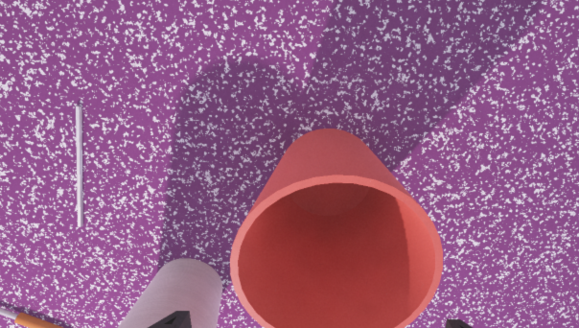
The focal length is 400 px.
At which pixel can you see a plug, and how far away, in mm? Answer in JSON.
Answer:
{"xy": [34, 322], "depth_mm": 291}

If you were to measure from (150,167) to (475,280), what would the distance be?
227 mm

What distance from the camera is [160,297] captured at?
0.230 meters

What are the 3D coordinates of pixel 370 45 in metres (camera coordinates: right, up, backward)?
(0.043, 0.063, -0.212)

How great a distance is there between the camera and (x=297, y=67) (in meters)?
0.218

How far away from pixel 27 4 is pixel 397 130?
20.4 cm

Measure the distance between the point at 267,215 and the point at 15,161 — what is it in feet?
0.525

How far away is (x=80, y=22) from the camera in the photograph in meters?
0.216

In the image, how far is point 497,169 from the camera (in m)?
0.235

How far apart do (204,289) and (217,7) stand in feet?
0.534

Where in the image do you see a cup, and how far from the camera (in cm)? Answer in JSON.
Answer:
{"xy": [335, 247], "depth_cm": 22.3}

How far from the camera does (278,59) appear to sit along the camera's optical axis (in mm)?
218

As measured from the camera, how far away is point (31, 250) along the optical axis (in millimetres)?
274

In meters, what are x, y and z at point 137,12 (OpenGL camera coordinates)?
(-0.077, 0.077, -0.213)

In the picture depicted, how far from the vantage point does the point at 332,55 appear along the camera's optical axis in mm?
215

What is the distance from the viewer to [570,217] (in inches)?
9.63
